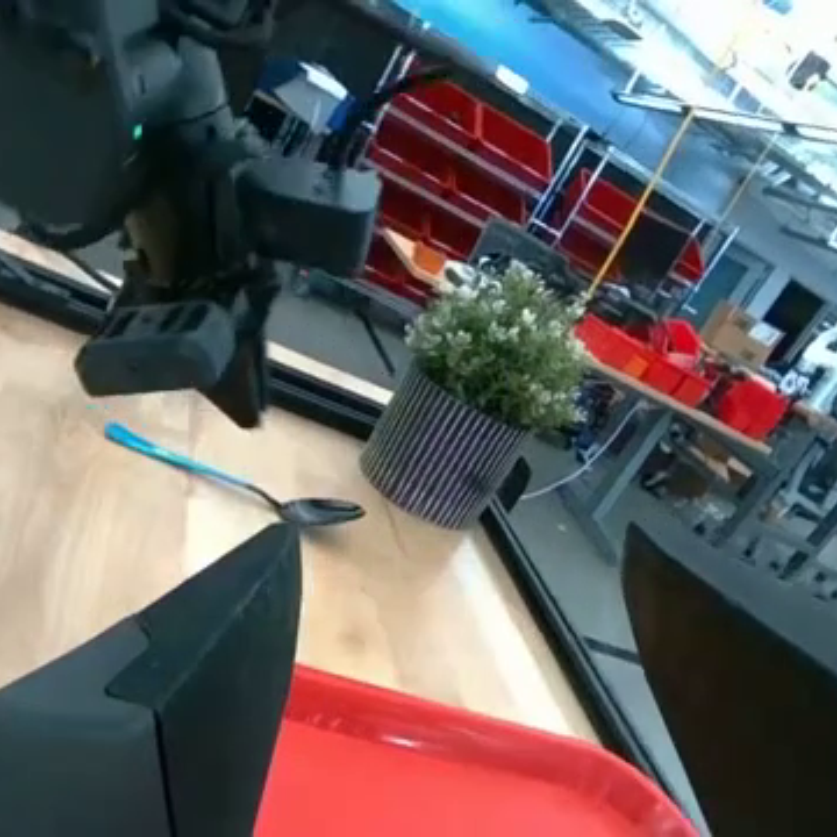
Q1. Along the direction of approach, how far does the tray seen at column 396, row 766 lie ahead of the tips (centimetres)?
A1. About 20.2 cm.

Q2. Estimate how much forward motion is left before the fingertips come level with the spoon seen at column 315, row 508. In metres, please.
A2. 0.393 m along the approach axis.

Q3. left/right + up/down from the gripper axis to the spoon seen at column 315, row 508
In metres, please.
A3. It's 0.062 m to the left and 0.196 m down.

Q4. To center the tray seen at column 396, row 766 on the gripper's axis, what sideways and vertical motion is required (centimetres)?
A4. The in-plane displacement from the gripper axis to the tray seen at column 396, row 766 amounts to 0.5 cm to the left and 24.5 cm down.

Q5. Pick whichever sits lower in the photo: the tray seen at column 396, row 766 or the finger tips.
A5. In the photo, the tray seen at column 396, row 766 appears lower than the finger tips.

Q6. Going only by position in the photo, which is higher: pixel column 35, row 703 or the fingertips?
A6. In the photo, the fingertips appear higher than pixel column 35, row 703.

